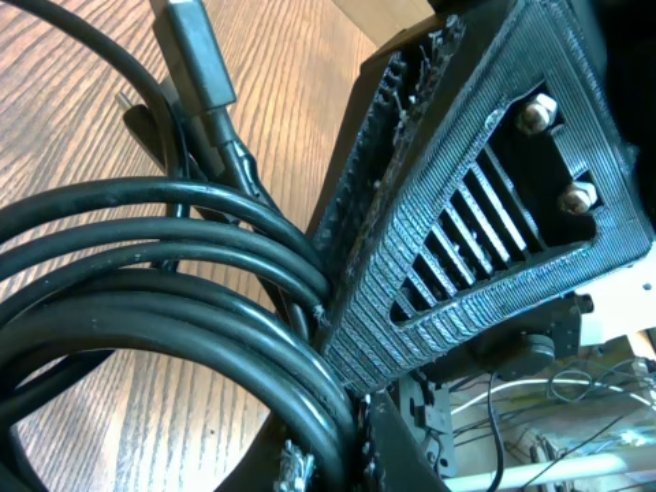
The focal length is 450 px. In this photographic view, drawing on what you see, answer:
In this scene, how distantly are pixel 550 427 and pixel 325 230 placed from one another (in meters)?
1.688

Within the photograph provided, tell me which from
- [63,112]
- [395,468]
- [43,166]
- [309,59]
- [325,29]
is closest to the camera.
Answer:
[395,468]

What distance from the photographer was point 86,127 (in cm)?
29.9

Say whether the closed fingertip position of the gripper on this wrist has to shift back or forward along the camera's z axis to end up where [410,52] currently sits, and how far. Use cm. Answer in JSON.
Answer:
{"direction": "forward", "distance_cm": 2.0}

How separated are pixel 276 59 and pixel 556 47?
0.463 meters

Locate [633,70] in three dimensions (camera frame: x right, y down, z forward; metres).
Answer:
(0.063, -0.036, 0.089)

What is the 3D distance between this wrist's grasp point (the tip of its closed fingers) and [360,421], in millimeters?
14

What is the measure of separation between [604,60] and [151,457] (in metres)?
0.262

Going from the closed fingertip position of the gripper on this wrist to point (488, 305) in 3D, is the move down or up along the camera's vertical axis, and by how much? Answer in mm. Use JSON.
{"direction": "up", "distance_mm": 21}

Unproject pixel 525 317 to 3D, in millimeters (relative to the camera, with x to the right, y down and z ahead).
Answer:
(131, 47, 287)

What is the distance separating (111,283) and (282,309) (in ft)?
0.111

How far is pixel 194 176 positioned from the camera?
9.5 cm

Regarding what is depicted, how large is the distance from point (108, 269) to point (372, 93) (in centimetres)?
7.5

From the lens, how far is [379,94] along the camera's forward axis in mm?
114

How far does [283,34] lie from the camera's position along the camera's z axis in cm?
53.3

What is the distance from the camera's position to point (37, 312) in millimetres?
80

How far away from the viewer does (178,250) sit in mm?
84

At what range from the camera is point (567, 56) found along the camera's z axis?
0.081 meters

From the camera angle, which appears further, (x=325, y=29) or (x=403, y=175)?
(x=325, y=29)

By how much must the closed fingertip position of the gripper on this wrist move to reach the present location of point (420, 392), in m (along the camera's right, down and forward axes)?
(0.073, 0.087, 0.266)

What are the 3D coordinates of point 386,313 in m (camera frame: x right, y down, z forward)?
(0.012, 0.013, 0.087)

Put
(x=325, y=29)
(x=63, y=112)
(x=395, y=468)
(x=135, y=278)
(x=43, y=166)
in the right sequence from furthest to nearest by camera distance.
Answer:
1. (x=325, y=29)
2. (x=63, y=112)
3. (x=43, y=166)
4. (x=135, y=278)
5. (x=395, y=468)

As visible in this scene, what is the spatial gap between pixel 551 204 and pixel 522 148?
0.046 ft

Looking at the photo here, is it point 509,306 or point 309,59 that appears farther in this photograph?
point 309,59

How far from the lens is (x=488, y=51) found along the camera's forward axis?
7.9 cm

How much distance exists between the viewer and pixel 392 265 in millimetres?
85

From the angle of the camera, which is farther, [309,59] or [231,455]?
[309,59]
